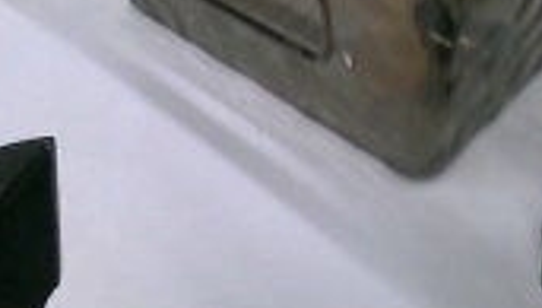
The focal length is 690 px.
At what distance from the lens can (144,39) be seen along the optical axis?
26.7cm

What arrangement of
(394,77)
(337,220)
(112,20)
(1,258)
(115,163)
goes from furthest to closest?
(112,20)
(115,163)
(337,220)
(394,77)
(1,258)

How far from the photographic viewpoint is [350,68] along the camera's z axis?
0.635 ft

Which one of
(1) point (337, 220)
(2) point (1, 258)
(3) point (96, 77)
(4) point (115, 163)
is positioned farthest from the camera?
(3) point (96, 77)

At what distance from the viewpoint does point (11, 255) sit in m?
0.080

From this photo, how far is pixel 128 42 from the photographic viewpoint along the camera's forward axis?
0.877 feet

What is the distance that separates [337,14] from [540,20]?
2.61 inches

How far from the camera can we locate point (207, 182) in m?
0.219

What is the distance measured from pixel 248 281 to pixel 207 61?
93 mm

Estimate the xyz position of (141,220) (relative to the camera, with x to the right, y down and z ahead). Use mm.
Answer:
(-40, 21, 213)

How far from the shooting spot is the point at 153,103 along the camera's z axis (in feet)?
0.802

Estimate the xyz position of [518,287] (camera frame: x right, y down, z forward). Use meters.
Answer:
(0.064, 0.035, 0.185)

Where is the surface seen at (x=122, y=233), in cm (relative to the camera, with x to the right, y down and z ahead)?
(-4.6, 2.4, 21.1)

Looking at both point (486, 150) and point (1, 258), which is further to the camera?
point (486, 150)

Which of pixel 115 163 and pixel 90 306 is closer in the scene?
pixel 90 306

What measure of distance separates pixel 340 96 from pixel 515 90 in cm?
5.8

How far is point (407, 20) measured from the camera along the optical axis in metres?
0.164

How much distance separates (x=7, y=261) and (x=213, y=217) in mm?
132

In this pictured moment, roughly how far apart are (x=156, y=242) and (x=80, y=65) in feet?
0.299

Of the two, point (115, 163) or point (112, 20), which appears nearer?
point (115, 163)

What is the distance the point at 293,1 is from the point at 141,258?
120mm

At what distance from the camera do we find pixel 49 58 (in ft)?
0.878

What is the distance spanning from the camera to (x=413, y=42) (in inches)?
6.62
